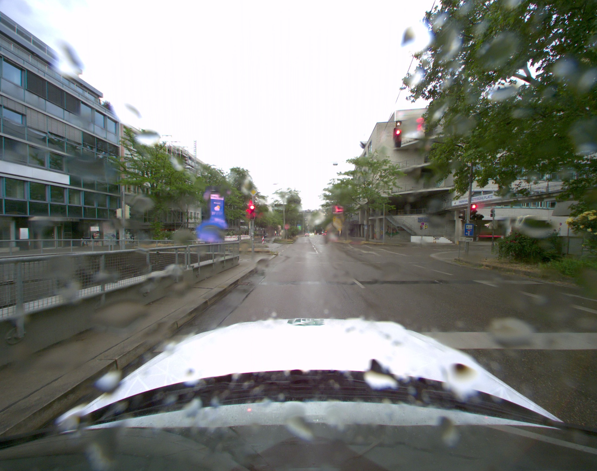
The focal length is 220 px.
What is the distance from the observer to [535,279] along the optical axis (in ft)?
24.2

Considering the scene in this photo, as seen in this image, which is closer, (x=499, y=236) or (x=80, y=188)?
(x=499, y=236)

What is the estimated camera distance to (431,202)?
42928 mm

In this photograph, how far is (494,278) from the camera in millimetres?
7552

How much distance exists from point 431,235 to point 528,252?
2821 cm

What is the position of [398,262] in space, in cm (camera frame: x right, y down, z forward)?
(516, 154, 1207)

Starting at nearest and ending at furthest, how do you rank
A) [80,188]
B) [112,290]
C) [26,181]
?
[112,290] → [26,181] → [80,188]

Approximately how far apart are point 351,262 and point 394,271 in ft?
11.2

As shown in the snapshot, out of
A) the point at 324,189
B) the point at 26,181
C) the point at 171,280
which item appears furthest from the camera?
the point at 324,189

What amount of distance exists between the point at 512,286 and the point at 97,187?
3539 cm

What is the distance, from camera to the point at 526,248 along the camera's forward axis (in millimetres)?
9518

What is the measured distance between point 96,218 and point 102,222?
1.15 metres

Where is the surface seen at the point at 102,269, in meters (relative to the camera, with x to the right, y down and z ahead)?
(-3.12, 0.55, 3.48)

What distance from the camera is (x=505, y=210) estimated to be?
32.9 metres

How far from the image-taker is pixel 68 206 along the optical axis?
2238cm

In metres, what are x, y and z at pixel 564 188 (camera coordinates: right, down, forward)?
(18.82, -3.23, 16.05)

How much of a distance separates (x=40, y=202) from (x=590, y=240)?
35.0 m

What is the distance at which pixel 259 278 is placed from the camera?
26.1ft

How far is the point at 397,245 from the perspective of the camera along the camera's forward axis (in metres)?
31.0

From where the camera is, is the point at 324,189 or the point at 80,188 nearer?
the point at 80,188

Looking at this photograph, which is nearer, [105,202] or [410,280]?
[410,280]

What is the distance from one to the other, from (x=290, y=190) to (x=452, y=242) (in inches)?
1183

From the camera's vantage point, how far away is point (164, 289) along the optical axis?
508 centimetres
